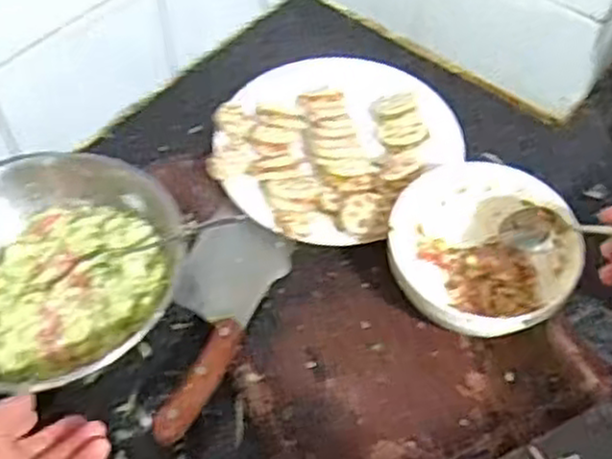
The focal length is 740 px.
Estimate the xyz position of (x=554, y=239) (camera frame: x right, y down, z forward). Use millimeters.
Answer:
(205, 8, 602)

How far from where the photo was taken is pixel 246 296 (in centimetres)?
64.4

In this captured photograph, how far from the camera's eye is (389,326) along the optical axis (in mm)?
628

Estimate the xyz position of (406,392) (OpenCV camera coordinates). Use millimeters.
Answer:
(82, 132, 597)

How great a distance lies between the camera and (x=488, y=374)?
601mm

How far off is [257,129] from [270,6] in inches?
9.93

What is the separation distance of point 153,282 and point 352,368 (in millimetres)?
178

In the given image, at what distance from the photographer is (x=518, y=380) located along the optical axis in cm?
59.8

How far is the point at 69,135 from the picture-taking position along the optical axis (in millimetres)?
767

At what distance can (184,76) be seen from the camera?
2.803 ft

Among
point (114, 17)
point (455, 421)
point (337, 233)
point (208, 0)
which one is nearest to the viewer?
point (455, 421)

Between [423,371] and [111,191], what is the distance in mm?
312

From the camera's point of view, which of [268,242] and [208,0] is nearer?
[268,242]

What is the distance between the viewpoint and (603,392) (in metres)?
0.602

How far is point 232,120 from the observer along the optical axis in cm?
72.3

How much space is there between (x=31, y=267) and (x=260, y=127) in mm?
245

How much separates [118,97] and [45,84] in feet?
0.322

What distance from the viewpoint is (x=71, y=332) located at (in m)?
0.626

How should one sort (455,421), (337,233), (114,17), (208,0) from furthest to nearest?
(208,0), (114,17), (337,233), (455,421)

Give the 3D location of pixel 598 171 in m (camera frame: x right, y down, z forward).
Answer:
(0.309, -0.062, 0.770)

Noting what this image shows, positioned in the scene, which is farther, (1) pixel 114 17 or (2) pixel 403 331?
(1) pixel 114 17

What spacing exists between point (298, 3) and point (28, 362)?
0.538 meters
